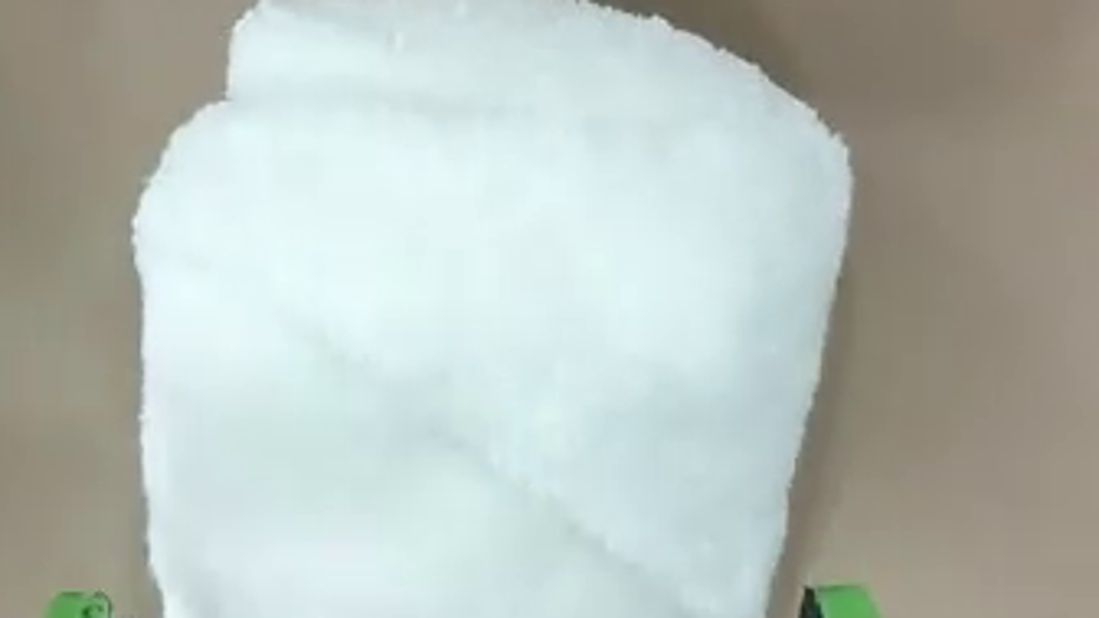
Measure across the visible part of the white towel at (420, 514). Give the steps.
Physical size ≈ 7.9 cm
Edges: (146, 523), (790, 503)
Apparent size = sqrt((790 - 146)^2 + (523 - 503)^2) = 644 px
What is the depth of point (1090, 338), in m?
0.168
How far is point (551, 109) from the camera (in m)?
0.118
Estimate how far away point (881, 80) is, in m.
0.163
